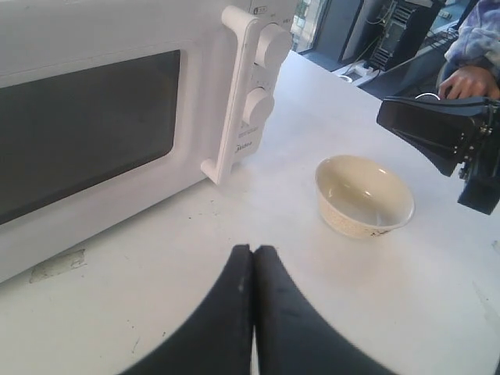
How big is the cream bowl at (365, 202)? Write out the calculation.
Real size ≈ 11.5 cm
Opposite edges: (319, 201), (409, 189)
Apparent size = sqrt((409 - 319)^2 + (201 - 189)^2) = 91 px
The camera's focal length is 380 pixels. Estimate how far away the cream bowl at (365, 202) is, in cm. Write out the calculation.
Distance = focal length * real size / apparent size = 380 * 11.5 / 91 = 48.0 cm
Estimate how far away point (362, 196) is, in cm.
51.0
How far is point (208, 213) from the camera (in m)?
0.47
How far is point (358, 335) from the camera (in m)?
0.38
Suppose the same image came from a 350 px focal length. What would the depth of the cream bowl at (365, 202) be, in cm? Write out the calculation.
Distance = focal length * real size / apparent size = 350 * 11.5 / 91 = 44.2 cm
